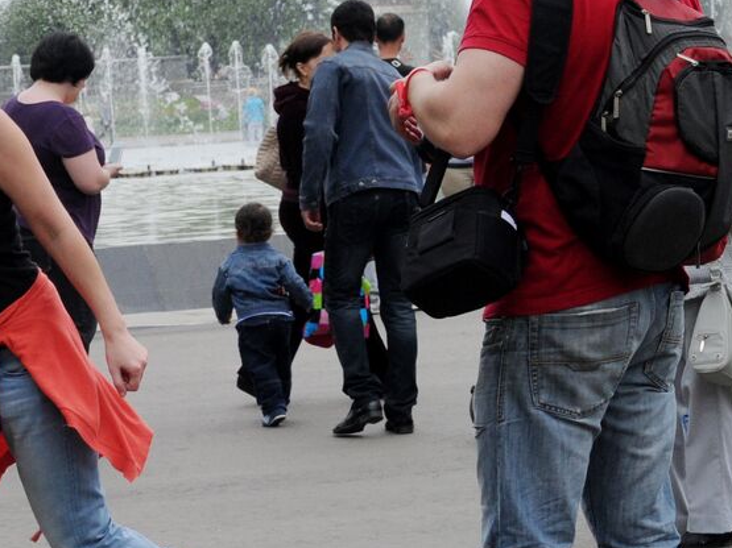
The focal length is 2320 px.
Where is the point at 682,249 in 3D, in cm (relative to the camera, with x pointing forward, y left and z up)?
(400, -54, 4)

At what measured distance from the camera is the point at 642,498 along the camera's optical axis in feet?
13.7

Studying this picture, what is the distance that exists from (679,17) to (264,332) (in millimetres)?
6438

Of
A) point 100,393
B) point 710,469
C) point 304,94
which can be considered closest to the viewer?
point 100,393

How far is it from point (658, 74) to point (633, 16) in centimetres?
11

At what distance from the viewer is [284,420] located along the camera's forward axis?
10651mm

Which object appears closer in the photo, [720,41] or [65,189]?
[720,41]

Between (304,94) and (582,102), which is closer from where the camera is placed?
(582,102)

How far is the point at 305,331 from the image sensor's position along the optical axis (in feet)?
35.3

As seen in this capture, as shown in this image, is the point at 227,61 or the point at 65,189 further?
the point at 227,61

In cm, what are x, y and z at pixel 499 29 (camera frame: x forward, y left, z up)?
(396, -23, 42)

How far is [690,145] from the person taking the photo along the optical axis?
402 centimetres

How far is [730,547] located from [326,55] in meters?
3.98

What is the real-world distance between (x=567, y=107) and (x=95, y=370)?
1476 mm

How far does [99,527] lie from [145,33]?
7033 cm

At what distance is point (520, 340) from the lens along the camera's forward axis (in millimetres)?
4062

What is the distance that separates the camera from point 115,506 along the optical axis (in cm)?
856

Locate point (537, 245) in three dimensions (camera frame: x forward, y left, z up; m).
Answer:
(4.06, -0.30, 0.05)

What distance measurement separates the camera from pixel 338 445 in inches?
389

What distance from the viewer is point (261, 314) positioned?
34.3 ft

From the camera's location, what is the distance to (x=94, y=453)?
16.5 feet

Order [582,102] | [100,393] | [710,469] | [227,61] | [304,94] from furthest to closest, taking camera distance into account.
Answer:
[227,61], [304,94], [710,469], [100,393], [582,102]

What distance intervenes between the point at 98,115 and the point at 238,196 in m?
26.3
